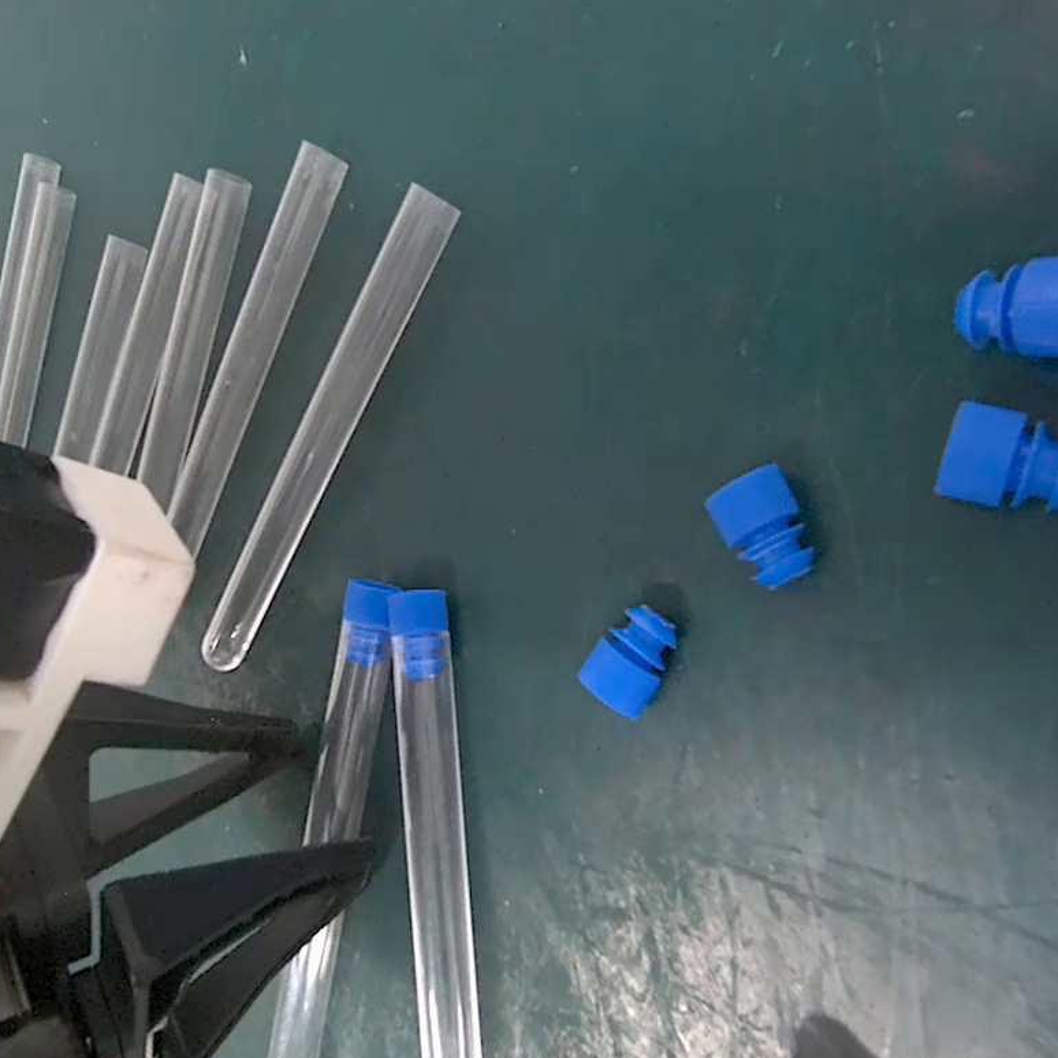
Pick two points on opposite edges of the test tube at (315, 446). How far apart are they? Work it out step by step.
Actual size ~ 15.6 cm
Opposite edges: (211, 666), (436, 196)
Size in pixels = sqrt((436 - 211)**2 + (666 - 196)**2) = 521 px
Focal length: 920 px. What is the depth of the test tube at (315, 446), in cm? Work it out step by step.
Depth = focal length * actual size / size in pixels = 920 * 15.6 / 521 = 27.5 cm
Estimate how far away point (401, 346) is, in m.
0.267
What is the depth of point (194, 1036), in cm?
21.5
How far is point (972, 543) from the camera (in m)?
0.171
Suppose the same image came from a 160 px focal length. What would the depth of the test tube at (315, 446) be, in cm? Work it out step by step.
Depth = focal length * actual size / size in pixels = 160 * 15.6 / 521 = 4.8 cm
